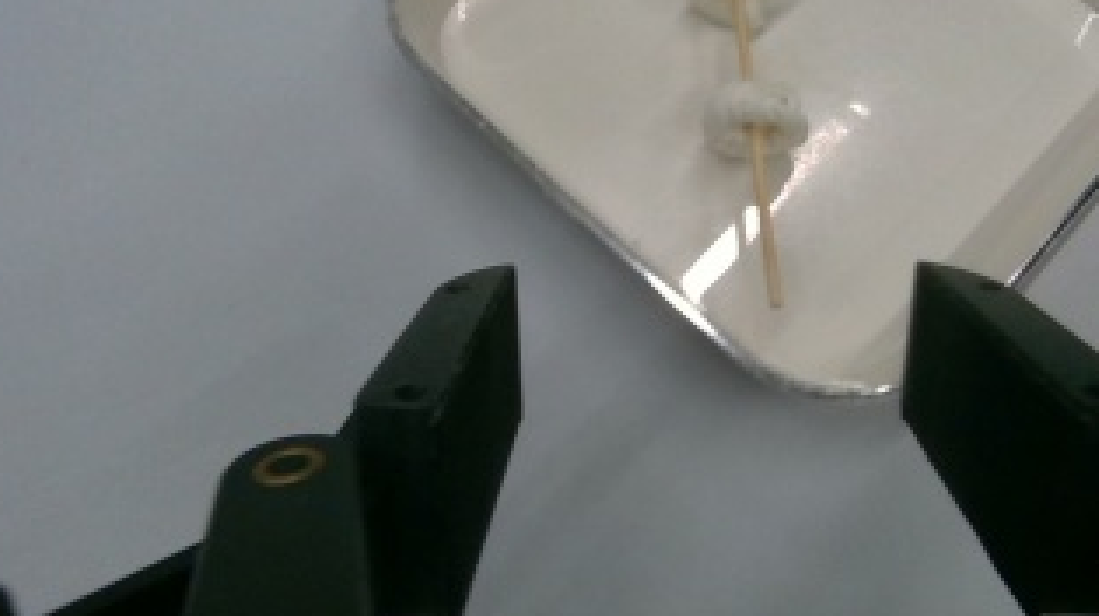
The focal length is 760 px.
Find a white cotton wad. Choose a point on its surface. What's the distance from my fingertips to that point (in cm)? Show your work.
Where the fingertips would meet: at (698, 327), depth ≈ 11.4 cm
White cotton wad: at (750, 103), depth ≈ 17.4 cm
Ahead = object depth - fingertip depth = 17.4 - 11.4 = 6.0 cm
Right of the fingertips ≈ 1.7 cm
Down from the fingertips ≈ -4.7 cm
Total distance = sqrt(ahead^2 + right^2 + down^2) = sqrt(6.0^2 + 1.7^2 + (-4.7)^2) = 7.8 cm
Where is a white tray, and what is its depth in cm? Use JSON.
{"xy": [981, 40], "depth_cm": 19.2}
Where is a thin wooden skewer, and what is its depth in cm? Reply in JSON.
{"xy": [775, 299], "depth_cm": 16.2}
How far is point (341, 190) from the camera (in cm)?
17.1
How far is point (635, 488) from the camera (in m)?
0.148
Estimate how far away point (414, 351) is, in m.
0.080
